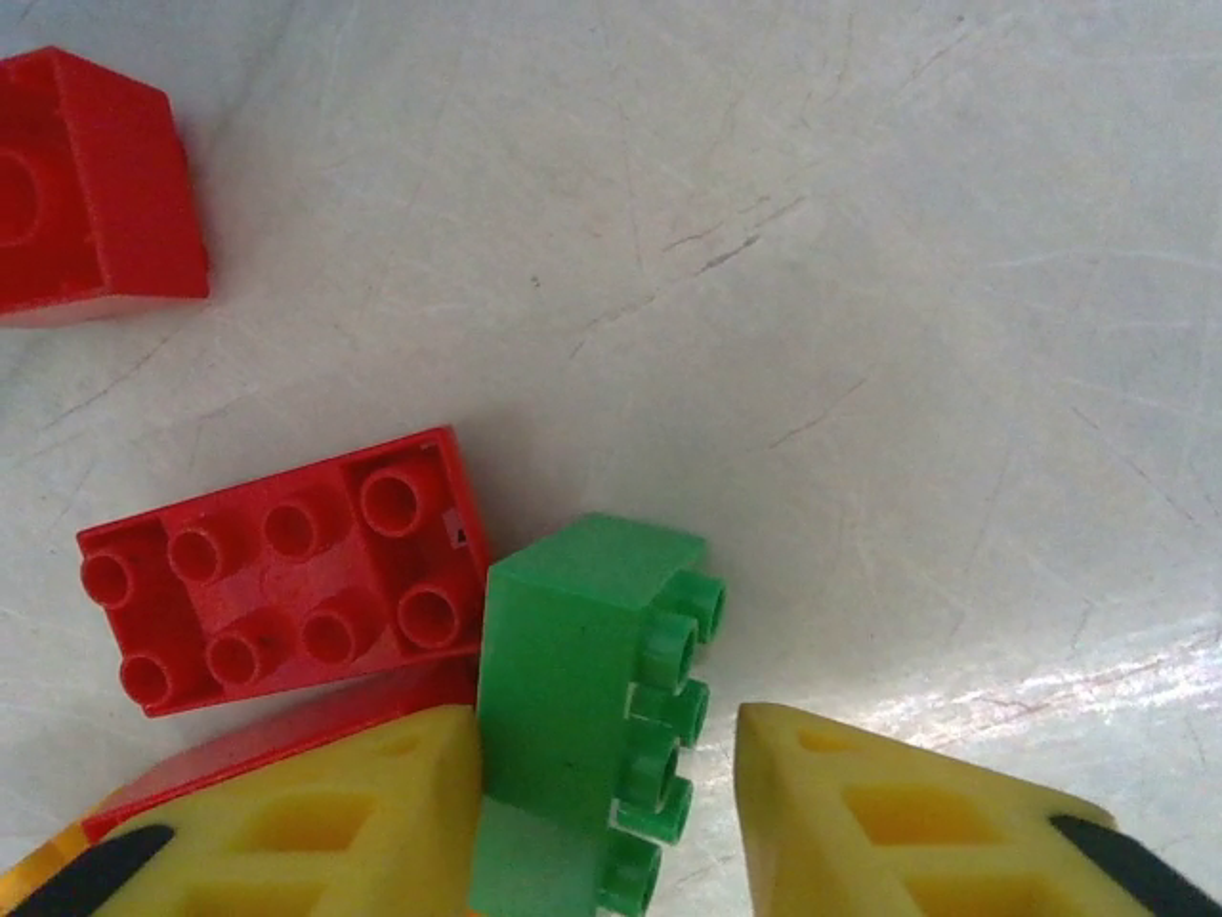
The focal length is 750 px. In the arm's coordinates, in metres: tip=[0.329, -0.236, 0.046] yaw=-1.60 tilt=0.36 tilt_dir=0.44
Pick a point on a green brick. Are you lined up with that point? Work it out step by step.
Green brick: pixel (573, 688)
Where the gripper would land: (606, 744)
Error right in the image ≈ -0.003 m
Error up in the image ≈ 0.009 m
Image right, in the arm's axes = (cos(yaw), sin(yaw)) = (cos(-1.60), sin(-1.60)) = (-0.029, -1.000)
Image up, in the arm's axes = (-sin(yaw), cos(yaw)) = (1.000, -0.029)
Move = error right * image right + error up * image up = -0.003 * (-0.029, -1.000) + 0.009 * (1.000, -0.029) = (0.009, 0.003) m
Goal = tip + move = (0.329, -0.236) + (0.009, 0.003) = (0.338, -0.233) m
Length of the move = sqrt(0.009^2 + 0.003^2) = 0.009 m
Lined up (within 0.02 m)? 0.009 < 0.02, so yes
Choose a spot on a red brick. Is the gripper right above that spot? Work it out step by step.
Red brick: pixel (287, 591)
Where the gripper would land: (606, 744)
Error right in the image ≈ -0.049 m
Error up in the image ≈ 0.014 m
Image right, in the arm's axes = (cos(yaw), sin(yaw)) = (cos(-1.60), sin(-1.60)) = (-0.029, -1.000)
Image up, in the arm's axes = (-sin(yaw), cos(yaw)) = (1.000, -0.029)
Move = error right * image right + error up * image up = -0.049 * (-0.029, -1.000) + 0.014 * (1.000, -0.029) = (0.015, 0.049) m
Goal = tip + move = (0.329, -0.236) + (0.015, 0.049) = (0.344, -0.187) m
Length of the move = sqrt(0.015^2 + 0.049^2) = 0.051 m
Lined up (within 0.02 m)? 0.051 >= 0.02, so no
